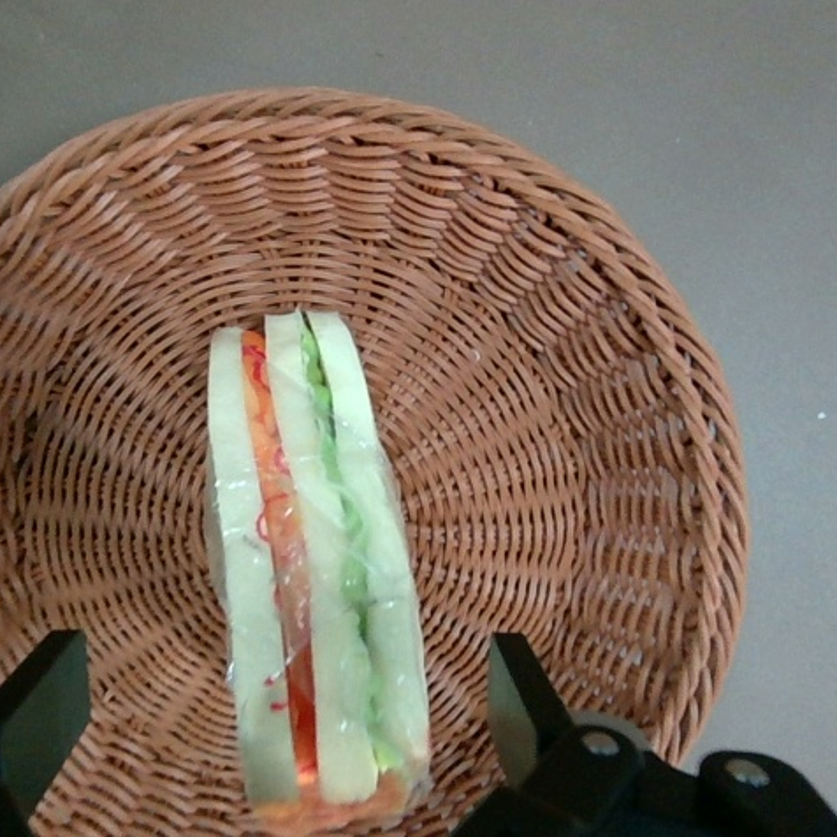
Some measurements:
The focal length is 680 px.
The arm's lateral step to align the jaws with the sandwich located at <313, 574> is four millimetres to the right.
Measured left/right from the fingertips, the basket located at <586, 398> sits one hundred one millimetres to the right.
